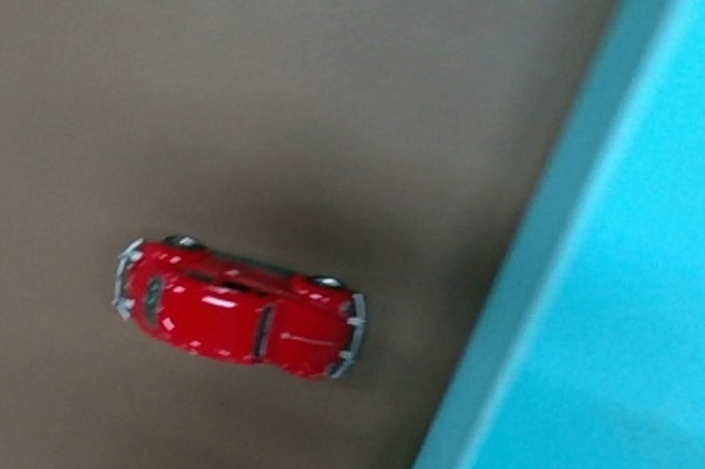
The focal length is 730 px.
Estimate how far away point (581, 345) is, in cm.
33.7
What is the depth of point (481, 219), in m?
0.32
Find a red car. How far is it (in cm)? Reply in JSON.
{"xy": [221, 306], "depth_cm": 32.0}
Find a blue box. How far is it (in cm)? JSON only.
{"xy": [649, 466], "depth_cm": 35.4}
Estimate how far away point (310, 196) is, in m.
0.33
